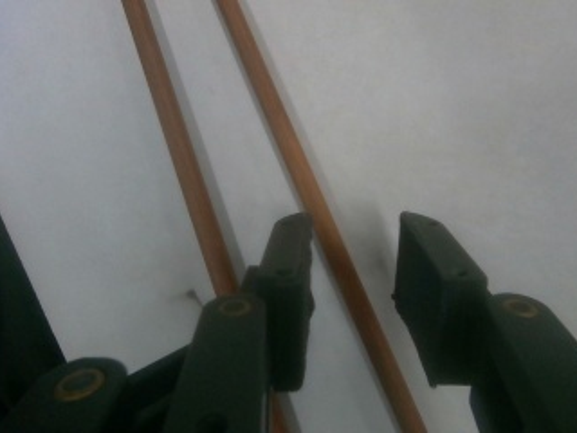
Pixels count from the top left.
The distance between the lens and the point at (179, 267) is 0.13 m.
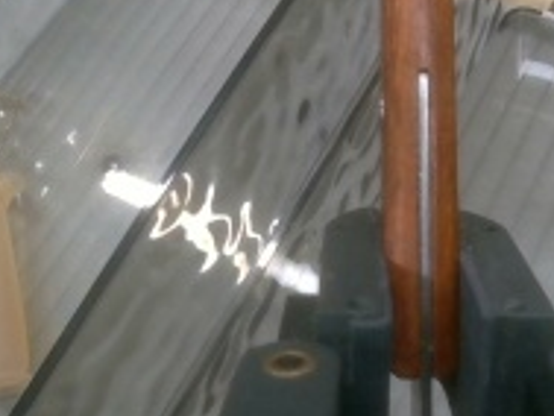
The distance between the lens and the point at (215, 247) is 0.19 m.
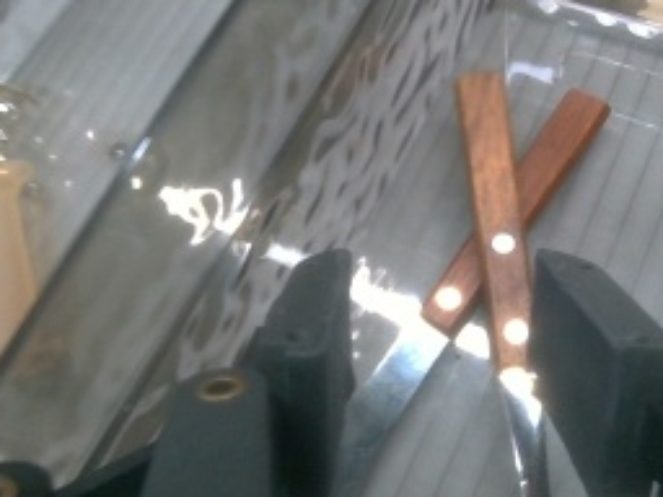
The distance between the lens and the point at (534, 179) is 0.18 m.
